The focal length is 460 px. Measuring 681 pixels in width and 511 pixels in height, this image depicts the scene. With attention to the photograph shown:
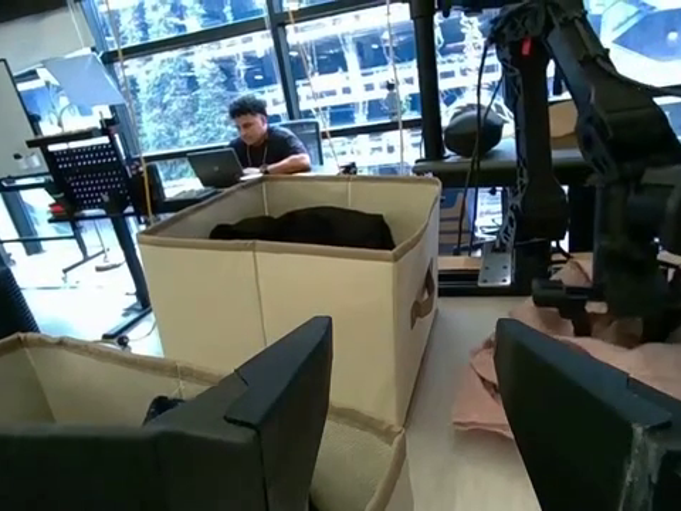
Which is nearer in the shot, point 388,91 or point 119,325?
point 119,325

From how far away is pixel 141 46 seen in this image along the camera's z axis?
3.697m

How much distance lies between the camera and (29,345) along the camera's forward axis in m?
0.326

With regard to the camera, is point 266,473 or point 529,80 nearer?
point 266,473

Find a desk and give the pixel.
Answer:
(325,169)

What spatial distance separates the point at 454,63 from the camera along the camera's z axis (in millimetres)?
3112

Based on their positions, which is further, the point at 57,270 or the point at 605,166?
the point at 57,270

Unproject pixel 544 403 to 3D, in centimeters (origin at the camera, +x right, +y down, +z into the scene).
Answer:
(3.5, 2.5, 7.7)

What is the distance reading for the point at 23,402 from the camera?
1.092 feet

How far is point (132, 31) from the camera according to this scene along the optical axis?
3.681 metres

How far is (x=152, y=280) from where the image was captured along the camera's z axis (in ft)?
1.656

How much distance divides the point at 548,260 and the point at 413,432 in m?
0.369

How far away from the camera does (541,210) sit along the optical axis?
2.147 feet

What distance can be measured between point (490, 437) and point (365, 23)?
3.396 m

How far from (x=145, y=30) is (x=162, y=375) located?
13.454 ft

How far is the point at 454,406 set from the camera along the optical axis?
0.490 m

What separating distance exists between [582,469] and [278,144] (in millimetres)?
2912

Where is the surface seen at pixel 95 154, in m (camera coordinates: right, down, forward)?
(-1.225, -0.508, 2.343)
